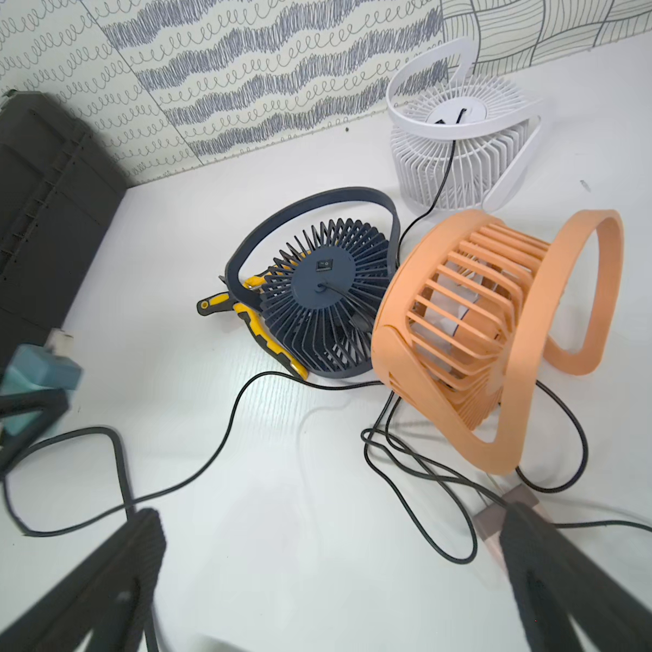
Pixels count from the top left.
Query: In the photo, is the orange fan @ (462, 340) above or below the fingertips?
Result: above
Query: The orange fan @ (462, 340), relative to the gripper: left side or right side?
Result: right
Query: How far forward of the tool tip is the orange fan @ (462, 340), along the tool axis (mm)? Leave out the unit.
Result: 110
